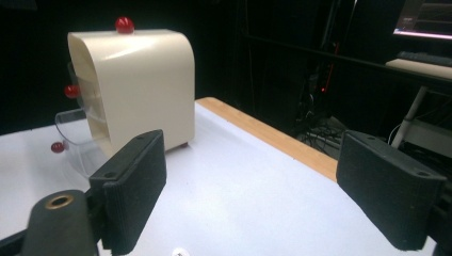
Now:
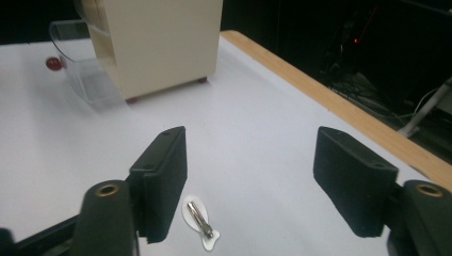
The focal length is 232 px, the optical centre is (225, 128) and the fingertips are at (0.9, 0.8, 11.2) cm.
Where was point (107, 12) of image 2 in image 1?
[103, 99]
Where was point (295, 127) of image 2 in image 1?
[266, 176]
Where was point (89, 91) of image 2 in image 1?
[86, 165]
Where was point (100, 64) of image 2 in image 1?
[95, 141]
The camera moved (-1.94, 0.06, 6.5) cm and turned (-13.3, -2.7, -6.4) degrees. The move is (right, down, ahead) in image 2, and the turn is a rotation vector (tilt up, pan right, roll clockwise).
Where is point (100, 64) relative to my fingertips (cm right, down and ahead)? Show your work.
Match in image 1: (95, 141)
Lens distortion: small, but the shift is too small to rely on once the turn is undone
Depth: about 27.0 cm
Right of the camera = (x - centre x) * depth / focal length = (100 - 225) * 27.0 / 232 = -14.5 cm
Down from the camera = (y - centre y) * depth / focal length = (64 - 128) * 27.0 / 232 = -7.4 cm
From the fingertips = (right, down, depth) - fingertips = (-14.5, -7.4, 27.0) - (0.9, 0.8, 11.2) = (-15.4, -8.2, 15.8) cm
Would closing now pinch that exact spot? no
